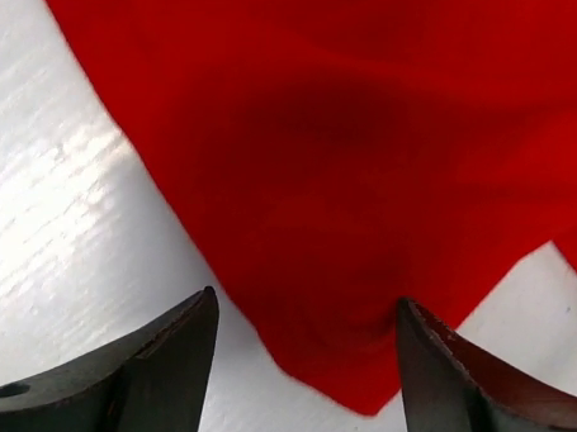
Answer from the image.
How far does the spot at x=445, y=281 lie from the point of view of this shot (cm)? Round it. Approximately 16 cm.
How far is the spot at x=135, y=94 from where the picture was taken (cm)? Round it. Approximately 15 cm.
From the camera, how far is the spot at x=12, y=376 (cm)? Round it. Approximately 16 cm.
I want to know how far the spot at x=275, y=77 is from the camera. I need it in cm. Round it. Approximately 14 cm.
